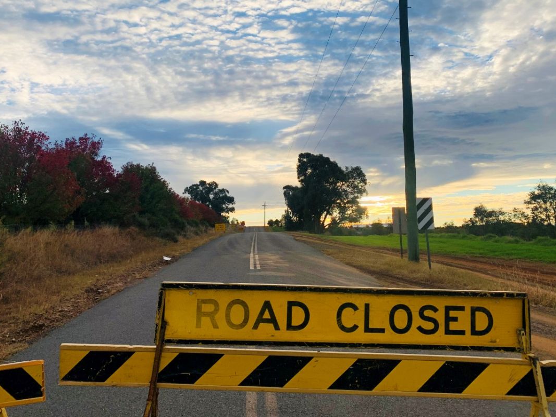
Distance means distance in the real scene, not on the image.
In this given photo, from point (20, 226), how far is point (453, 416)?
18652mm

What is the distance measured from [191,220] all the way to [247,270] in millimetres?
48530

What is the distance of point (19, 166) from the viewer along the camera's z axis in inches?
752

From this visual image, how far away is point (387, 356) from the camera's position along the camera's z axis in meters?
2.81

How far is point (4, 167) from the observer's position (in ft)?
60.8

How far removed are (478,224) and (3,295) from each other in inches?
2688

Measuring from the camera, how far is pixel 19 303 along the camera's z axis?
900 cm

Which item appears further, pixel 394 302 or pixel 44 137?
pixel 44 137

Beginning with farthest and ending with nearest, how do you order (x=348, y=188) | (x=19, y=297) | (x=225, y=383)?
1. (x=348, y=188)
2. (x=19, y=297)
3. (x=225, y=383)

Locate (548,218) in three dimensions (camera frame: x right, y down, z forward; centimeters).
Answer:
(3566, 135, 5786)

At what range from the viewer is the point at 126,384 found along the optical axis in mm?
2824

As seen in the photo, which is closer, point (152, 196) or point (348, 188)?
point (152, 196)

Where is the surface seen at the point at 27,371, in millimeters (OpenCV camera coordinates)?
(-1585, 1034, 2753)

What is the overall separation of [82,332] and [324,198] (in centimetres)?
6793

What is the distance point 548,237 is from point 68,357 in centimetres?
4231

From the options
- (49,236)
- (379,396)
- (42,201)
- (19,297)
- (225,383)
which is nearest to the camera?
(225,383)

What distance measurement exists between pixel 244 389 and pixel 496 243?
39177 mm

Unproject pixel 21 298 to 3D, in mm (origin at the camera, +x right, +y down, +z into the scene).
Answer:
(-5551, 1959, 9424)

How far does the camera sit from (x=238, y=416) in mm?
3845

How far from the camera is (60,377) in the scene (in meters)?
2.80

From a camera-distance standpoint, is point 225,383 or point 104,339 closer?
point 225,383

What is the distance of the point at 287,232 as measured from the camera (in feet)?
252

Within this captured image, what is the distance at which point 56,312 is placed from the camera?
27.5 feet
